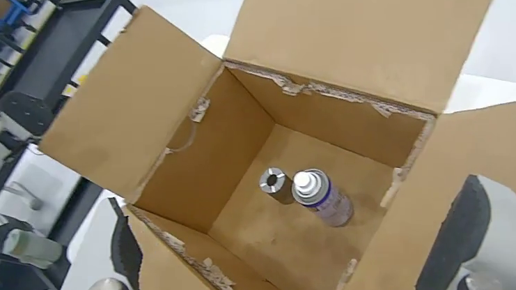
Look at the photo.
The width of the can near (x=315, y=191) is 38 mm.
